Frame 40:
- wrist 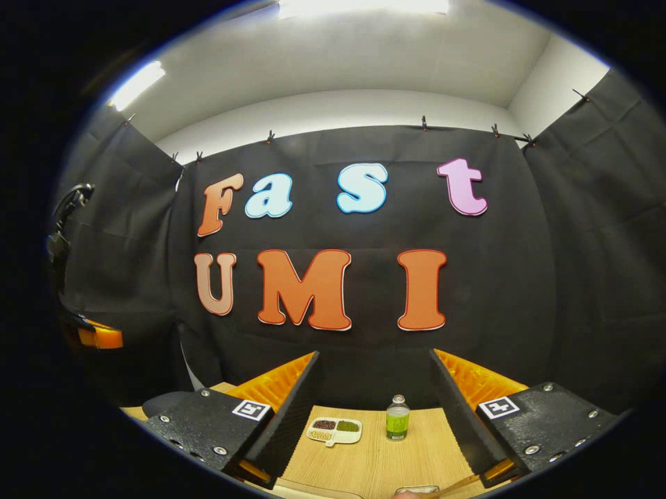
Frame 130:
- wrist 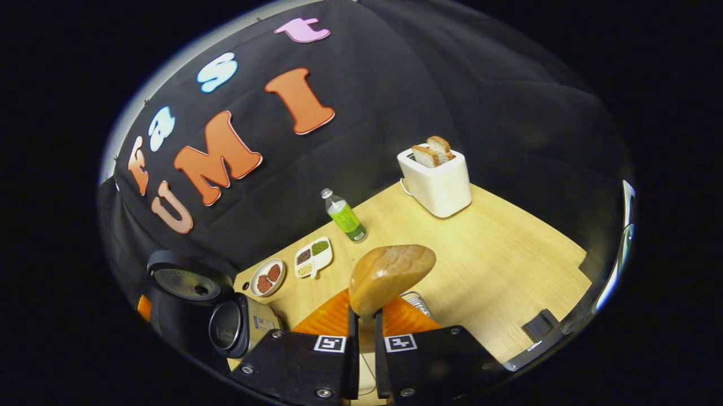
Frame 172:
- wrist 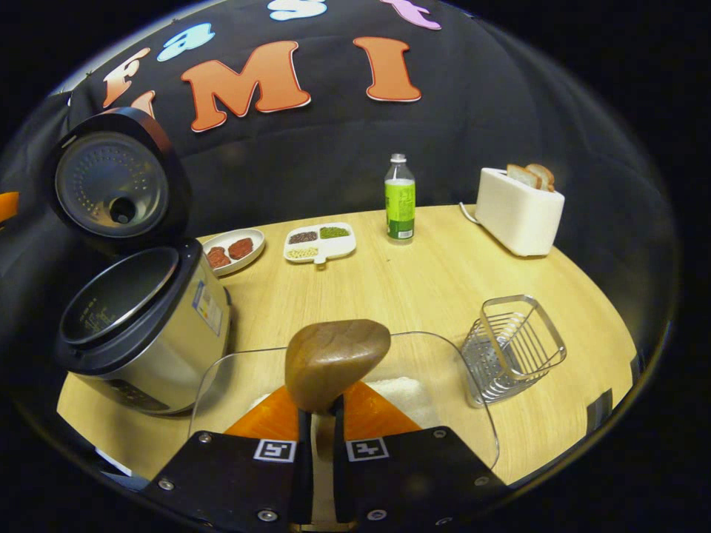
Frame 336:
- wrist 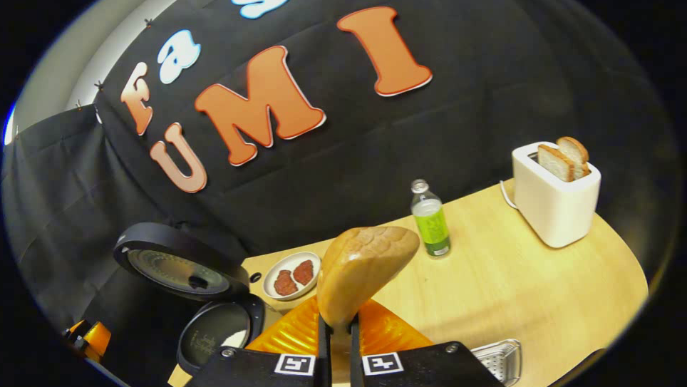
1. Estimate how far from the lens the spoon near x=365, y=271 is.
Close to 0.08 meters.
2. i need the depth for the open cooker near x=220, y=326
Close to 0.34 meters.
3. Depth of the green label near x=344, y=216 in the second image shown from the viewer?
0.49 meters or so.
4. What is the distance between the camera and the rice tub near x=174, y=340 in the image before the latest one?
Roughly 0.16 meters.
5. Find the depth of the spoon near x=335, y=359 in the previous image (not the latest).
I'd say 0.08 meters.
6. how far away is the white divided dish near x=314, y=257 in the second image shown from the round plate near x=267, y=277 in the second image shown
About 0.24 meters apart.
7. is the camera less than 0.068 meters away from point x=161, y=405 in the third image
no
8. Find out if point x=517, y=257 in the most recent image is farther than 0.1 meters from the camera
yes
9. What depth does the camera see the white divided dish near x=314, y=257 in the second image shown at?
Its depth is about 0.57 meters.
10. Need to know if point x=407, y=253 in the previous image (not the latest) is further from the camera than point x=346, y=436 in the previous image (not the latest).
yes
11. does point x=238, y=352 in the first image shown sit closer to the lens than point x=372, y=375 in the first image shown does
no
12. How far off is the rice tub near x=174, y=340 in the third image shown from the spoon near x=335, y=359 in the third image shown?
Around 0.19 meters, point to point.
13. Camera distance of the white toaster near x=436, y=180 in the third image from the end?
The white toaster near x=436, y=180 in the third image from the end sits about 0.37 meters away.
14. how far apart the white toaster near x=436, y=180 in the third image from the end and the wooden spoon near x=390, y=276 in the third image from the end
About 0.35 meters.
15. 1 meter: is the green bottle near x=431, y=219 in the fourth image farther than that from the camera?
no
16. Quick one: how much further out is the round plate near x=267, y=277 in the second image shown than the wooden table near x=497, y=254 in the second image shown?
By about 0.29 meters.
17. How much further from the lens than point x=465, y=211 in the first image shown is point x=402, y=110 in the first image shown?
Depth difference is 0.73 meters.
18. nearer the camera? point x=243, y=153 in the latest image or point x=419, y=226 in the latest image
It looks like point x=419, y=226 in the latest image is nearer.
